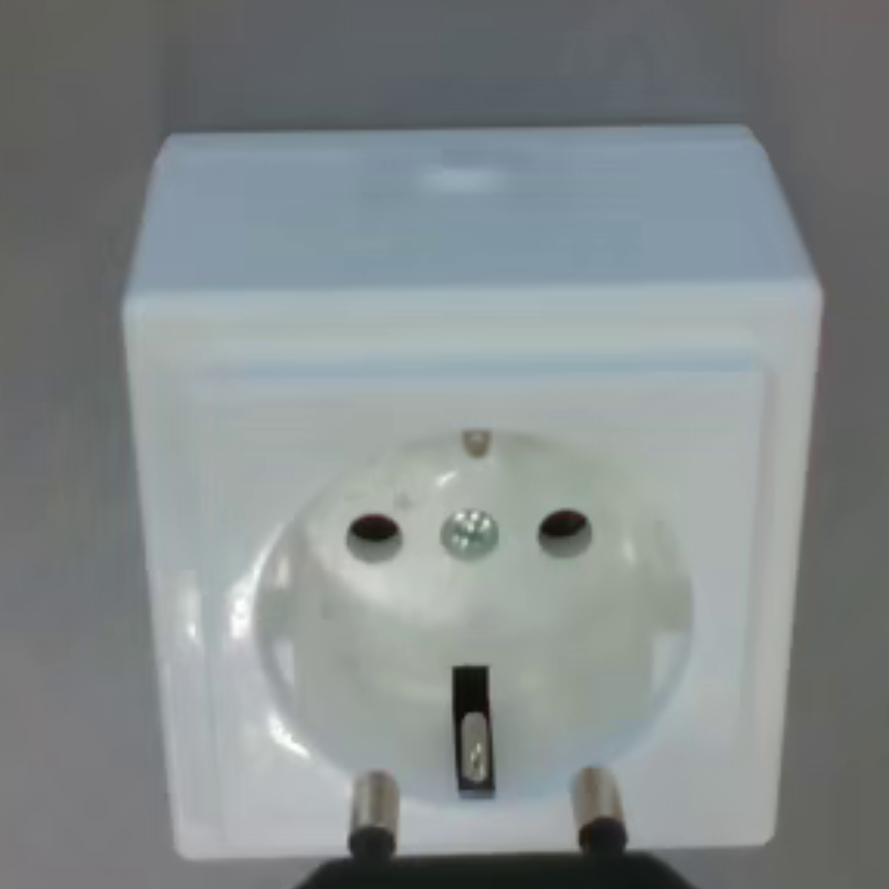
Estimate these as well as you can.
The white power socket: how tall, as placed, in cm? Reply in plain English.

The white power socket stands 5.2 centimeters high.

